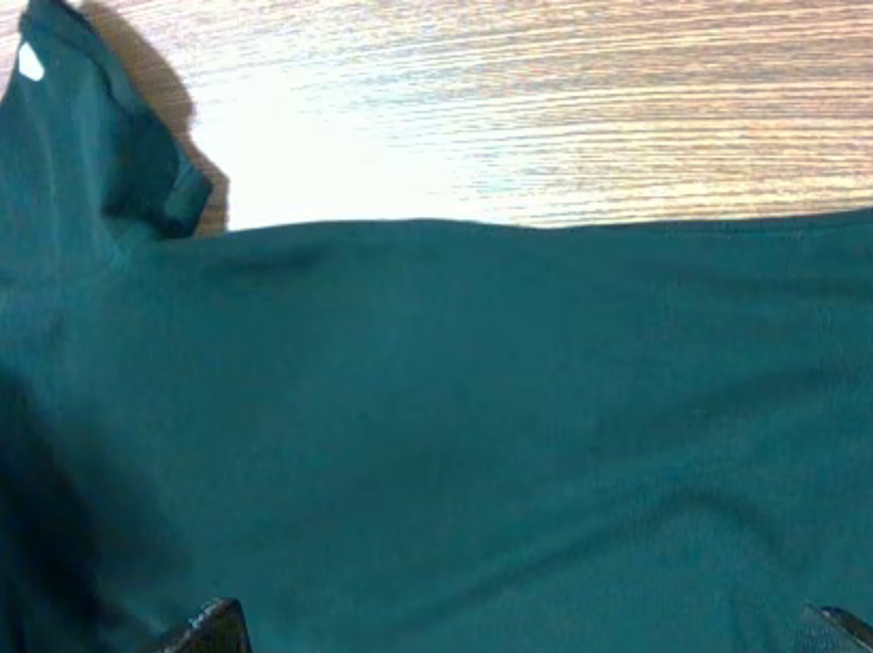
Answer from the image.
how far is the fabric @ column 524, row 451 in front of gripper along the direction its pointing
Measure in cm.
15.7
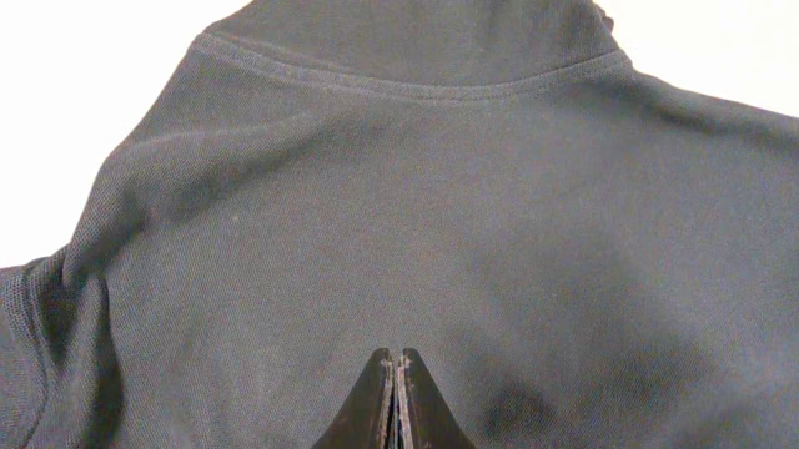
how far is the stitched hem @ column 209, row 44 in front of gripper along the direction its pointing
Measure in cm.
13.3
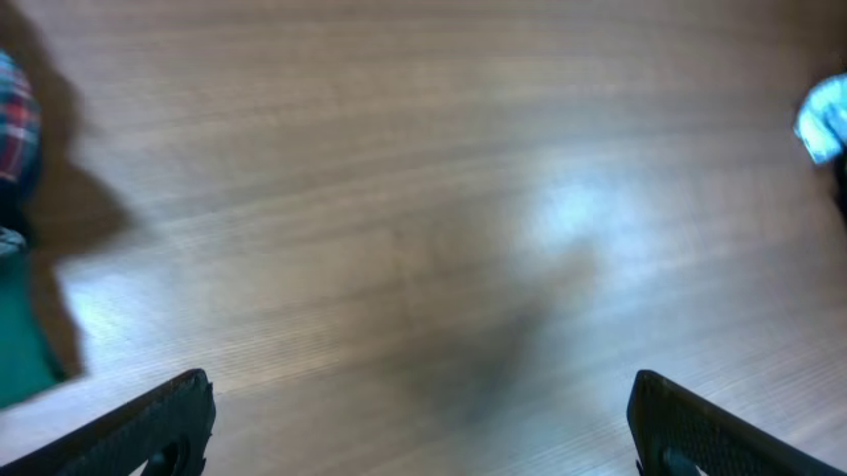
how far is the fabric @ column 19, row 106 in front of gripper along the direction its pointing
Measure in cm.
18.6
